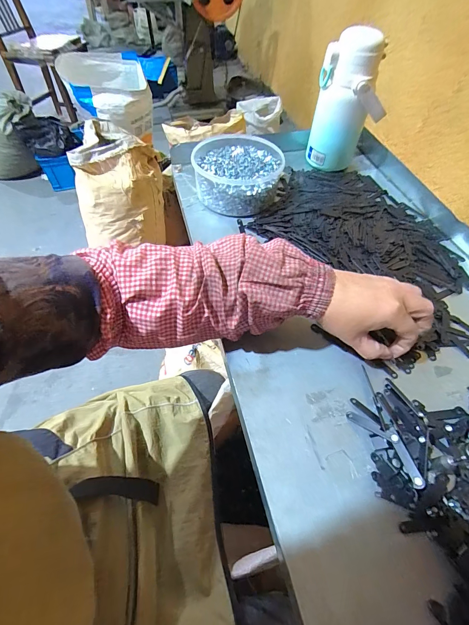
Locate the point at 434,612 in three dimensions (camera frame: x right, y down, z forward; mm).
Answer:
(154, 231, 233)

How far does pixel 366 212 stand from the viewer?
1.679 ft

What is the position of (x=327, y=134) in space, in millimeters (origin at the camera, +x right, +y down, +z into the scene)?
(170, -324, 553)

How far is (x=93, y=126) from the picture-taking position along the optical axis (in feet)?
3.640

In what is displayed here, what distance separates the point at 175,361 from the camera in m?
1.210

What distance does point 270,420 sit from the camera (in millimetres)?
311

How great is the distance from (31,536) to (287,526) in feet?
0.645

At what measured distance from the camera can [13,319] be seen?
21.8 centimetres

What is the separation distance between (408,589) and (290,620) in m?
0.247

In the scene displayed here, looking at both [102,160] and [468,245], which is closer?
[468,245]

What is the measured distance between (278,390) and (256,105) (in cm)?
225.4

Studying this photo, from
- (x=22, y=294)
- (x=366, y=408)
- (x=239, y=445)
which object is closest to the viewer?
(x=22, y=294)

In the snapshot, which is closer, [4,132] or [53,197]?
[4,132]

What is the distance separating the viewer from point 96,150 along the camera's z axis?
1.043 metres

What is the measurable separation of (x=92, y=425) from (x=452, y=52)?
1.734m

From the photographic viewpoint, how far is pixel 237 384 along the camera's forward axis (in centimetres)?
33.5

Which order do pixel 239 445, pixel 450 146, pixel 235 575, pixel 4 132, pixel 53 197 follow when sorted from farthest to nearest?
1. pixel 53 197
2. pixel 4 132
3. pixel 450 146
4. pixel 239 445
5. pixel 235 575

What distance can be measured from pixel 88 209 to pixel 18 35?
5.907 feet

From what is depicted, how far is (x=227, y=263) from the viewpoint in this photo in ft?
1.012

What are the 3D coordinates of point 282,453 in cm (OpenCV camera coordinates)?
(4.7, 13.8, 29.5)

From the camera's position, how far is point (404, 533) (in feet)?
0.860

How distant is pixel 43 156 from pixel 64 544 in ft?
7.048

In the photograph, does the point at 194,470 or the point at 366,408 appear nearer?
the point at 366,408
